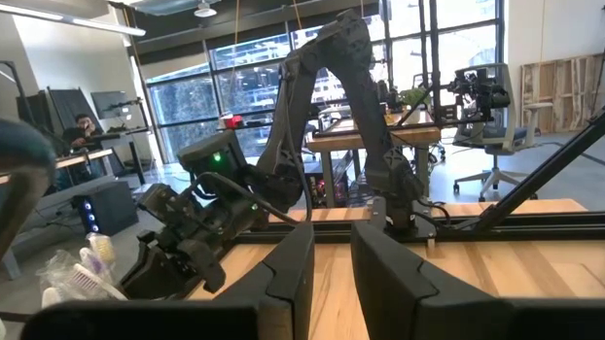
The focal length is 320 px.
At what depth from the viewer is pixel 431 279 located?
65 millimetres

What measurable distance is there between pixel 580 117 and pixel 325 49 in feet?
14.931

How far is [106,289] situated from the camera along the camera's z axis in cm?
29.3

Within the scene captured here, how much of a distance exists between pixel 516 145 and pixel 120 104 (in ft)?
13.003

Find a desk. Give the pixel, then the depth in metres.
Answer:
[79, 159], 3.130 metres

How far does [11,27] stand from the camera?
358.5 cm

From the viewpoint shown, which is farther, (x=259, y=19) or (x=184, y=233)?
(x=259, y=19)

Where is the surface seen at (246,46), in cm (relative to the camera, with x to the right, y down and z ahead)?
(-79.1, -175.4, 448.1)

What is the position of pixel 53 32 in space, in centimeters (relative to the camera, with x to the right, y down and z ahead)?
(-310.3, -171.9, 395.8)

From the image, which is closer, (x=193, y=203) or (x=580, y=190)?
(x=193, y=203)

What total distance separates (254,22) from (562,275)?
181.27 inches

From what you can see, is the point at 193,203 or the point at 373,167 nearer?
the point at 193,203

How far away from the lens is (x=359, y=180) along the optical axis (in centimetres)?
282.3

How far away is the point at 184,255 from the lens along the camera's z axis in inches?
13.38

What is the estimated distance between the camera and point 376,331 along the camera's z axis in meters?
0.080

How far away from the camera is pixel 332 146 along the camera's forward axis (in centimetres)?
183.0

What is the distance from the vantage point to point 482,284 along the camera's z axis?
453 millimetres

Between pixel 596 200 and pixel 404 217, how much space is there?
8.600ft
